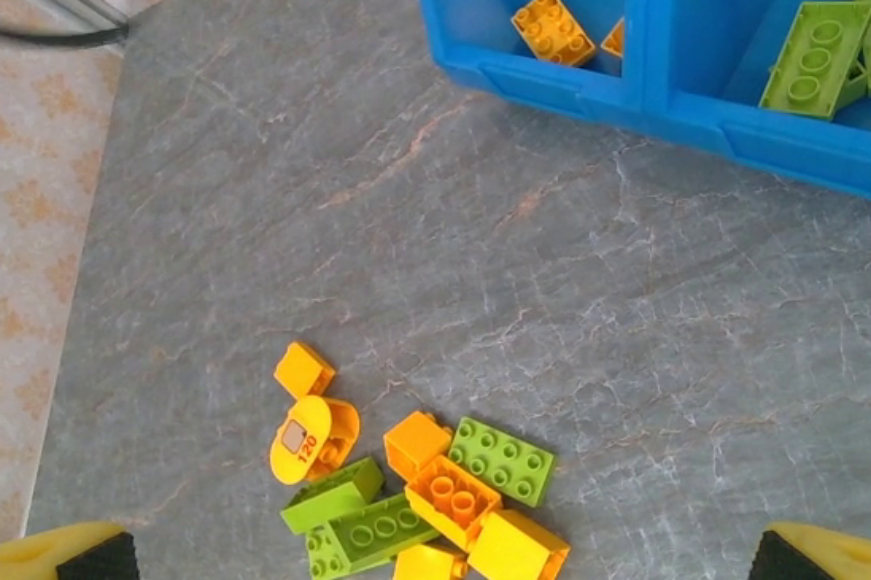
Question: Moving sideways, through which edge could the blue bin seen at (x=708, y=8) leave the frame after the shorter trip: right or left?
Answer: right

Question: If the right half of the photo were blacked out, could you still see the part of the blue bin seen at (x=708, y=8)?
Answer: no

